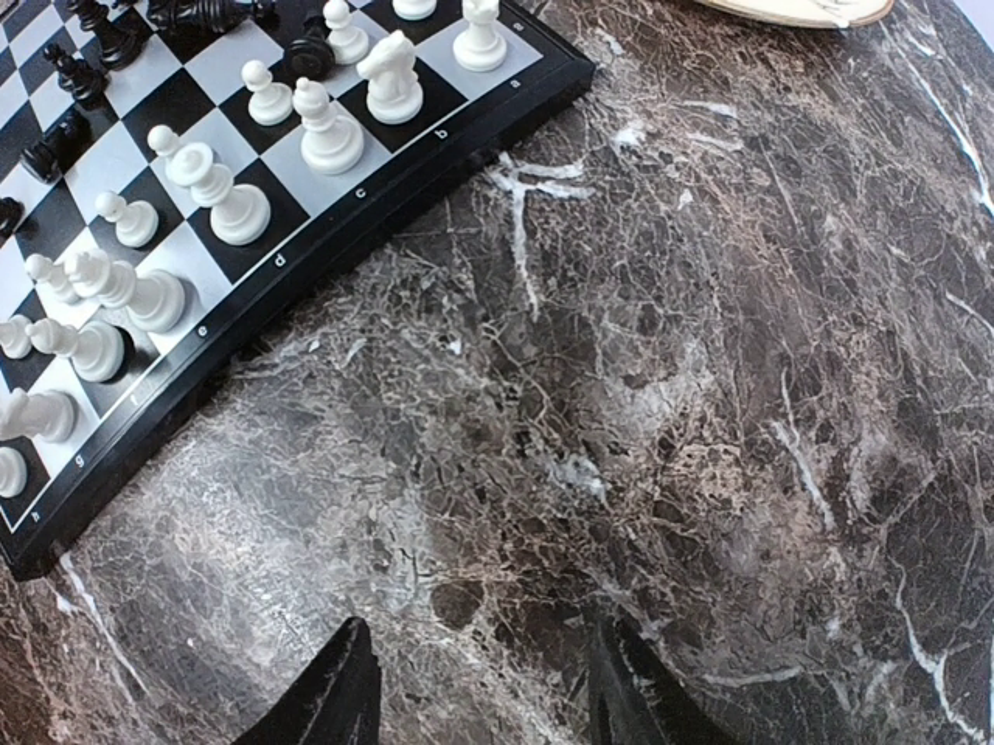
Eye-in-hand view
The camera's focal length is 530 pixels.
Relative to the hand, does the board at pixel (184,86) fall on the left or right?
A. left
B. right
A
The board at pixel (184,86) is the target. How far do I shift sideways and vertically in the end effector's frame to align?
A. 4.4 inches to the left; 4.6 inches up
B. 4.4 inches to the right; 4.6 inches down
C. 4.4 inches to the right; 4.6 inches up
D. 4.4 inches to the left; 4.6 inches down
A
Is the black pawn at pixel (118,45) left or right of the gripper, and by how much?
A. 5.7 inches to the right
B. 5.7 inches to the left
B
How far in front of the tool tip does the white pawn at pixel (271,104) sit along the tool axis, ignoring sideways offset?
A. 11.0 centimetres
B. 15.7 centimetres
A
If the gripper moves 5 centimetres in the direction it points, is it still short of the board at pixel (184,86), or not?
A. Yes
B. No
A
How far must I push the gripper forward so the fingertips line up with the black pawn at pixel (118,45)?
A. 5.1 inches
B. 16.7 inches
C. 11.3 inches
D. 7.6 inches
A
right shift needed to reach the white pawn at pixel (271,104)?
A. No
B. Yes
A
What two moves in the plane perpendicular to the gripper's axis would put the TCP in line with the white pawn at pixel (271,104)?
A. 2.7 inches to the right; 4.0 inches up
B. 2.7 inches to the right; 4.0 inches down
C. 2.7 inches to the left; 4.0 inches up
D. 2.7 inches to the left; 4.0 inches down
C
